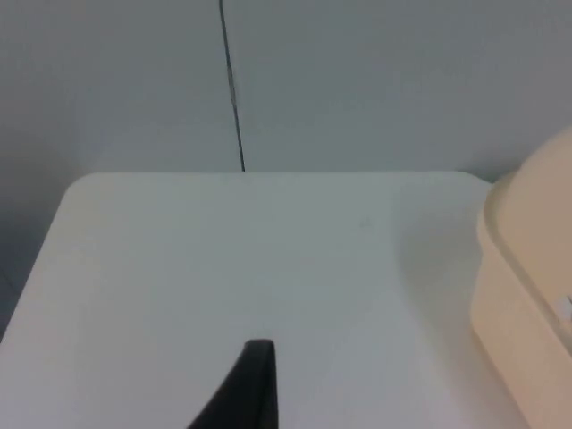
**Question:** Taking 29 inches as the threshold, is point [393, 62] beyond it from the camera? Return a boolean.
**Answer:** false

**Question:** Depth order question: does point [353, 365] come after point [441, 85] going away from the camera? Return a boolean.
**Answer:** false

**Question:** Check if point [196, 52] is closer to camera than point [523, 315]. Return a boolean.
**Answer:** false

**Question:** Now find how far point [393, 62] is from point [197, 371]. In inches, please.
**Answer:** 14.4 inches

